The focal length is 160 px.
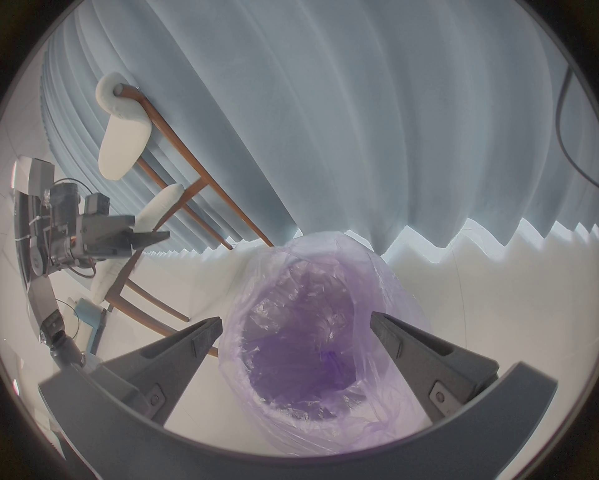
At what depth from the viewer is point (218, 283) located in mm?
702

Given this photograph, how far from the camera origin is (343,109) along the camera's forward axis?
8.24 inches

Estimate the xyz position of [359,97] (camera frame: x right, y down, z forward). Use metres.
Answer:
(0.086, -0.198, 0.170)

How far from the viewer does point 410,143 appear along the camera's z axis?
9.72 inches

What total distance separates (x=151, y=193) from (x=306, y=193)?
0.689 meters

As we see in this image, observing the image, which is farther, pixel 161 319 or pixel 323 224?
pixel 161 319

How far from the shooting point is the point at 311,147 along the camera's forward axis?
341 mm

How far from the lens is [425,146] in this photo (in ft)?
0.759

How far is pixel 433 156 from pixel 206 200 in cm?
70.3

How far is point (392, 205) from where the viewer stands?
1.057 ft

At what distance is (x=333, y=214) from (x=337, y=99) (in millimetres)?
311

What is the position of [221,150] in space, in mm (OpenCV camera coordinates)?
(-205, -236, 370)

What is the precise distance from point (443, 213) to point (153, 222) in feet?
2.106

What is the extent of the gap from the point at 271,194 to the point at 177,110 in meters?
0.364

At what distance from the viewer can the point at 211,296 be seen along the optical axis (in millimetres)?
671

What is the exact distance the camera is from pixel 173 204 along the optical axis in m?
0.319

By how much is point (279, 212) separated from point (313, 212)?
0.151 metres

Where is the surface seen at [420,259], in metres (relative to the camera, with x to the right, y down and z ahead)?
(0.338, 0.053, 0.378)

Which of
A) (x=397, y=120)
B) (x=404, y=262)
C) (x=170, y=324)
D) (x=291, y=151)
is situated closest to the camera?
(x=397, y=120)

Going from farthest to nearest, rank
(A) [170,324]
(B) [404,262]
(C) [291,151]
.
(A) [170,324]
(B) [404,262]
(C) [291,151]

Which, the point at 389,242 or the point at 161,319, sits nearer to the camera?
the point at 389,242

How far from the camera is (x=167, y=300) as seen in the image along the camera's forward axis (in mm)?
814
